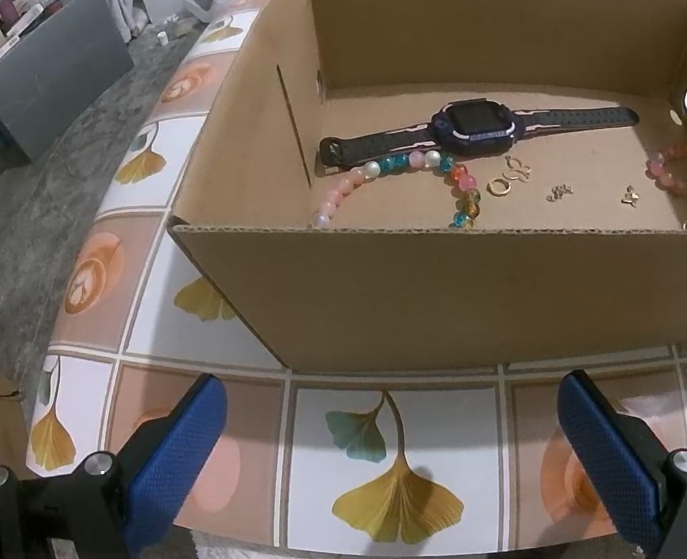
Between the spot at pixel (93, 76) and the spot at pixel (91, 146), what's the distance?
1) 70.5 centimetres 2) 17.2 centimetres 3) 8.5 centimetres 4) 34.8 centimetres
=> 4
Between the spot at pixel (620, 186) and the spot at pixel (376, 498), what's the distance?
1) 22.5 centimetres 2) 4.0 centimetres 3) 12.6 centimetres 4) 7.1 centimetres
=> 1
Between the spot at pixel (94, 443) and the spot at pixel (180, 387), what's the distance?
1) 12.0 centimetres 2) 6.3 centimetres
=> 2
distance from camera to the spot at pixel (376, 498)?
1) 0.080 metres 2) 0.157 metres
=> 2
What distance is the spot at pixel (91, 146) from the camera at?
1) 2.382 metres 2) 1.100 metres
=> 2
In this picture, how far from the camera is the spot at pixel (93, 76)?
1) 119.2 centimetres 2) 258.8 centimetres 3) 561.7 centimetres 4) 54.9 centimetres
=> 1
